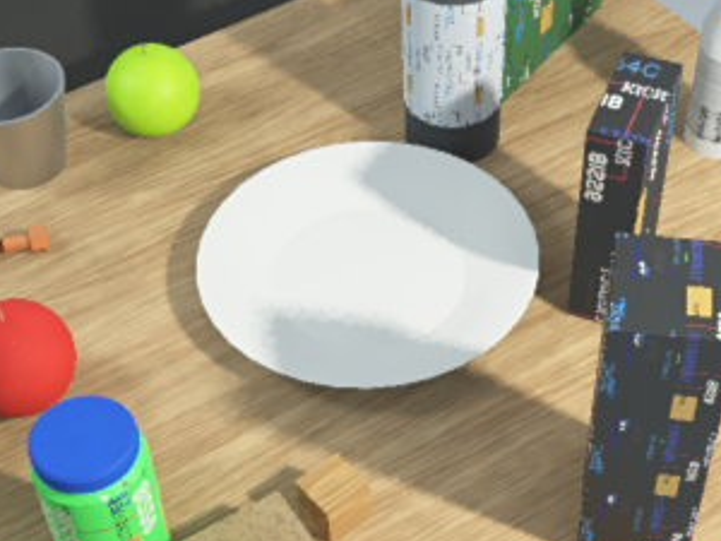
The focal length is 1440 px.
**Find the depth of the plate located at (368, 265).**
roughly 106.4 cm

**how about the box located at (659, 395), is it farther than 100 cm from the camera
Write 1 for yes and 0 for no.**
0

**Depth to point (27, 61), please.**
roughly 114.2 cm

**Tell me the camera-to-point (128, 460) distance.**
roughly 80.1 cm

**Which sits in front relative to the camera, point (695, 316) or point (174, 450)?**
point (695, 316)

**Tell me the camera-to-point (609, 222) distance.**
roughly 95.0 cm

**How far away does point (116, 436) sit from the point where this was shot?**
roughly 80.7 cm

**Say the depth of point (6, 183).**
roughly 113.8 cm

